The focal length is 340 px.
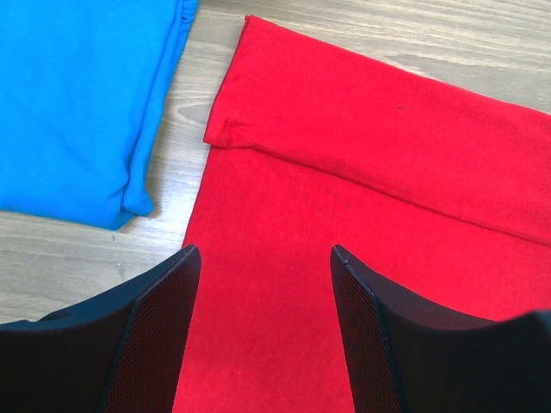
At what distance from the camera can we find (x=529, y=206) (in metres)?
0.284

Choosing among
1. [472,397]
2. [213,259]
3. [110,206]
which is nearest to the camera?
[472,397]

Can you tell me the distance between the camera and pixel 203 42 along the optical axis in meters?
0.276

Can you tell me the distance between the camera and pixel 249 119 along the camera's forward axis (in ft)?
0.866

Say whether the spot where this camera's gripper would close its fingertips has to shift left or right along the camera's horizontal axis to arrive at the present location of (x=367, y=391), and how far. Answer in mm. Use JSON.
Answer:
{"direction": "right", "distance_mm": 31}

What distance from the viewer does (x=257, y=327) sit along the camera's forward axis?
0.843 feet

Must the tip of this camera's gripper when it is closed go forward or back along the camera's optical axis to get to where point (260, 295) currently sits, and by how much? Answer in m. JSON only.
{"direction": "forward", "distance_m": 0.110}

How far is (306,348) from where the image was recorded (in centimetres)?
25.9

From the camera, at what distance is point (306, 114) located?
10.66 inches

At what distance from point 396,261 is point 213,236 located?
14.7cm

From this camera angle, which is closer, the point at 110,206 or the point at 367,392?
the point at 367,392

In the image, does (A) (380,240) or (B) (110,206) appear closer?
(B) (110,206)

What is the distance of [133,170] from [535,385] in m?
0.241

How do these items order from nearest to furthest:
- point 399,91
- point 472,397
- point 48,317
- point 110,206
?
point 472,397
point 48,317
point 110,206
point 399,91

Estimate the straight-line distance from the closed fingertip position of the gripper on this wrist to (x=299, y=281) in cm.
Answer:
12.2

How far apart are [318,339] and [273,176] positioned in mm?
132

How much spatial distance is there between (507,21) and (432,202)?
0.620 ft

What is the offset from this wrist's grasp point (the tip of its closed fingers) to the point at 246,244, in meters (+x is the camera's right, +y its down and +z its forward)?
(-0.018, 0.008, 0.113)

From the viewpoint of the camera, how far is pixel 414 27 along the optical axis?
296mm

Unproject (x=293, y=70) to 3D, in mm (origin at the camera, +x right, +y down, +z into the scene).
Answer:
(12, -114, 273)

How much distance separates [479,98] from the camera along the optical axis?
11.37 inches

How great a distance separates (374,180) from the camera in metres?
0.270

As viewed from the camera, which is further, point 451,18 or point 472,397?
point 451,18

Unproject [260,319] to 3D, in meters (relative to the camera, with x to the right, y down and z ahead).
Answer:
(-0.013, 0.083, 0.258)

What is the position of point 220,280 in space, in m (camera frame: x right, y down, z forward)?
(-0.044, 0.053, 0.258)

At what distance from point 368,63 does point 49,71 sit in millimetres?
243

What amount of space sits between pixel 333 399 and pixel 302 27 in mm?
304
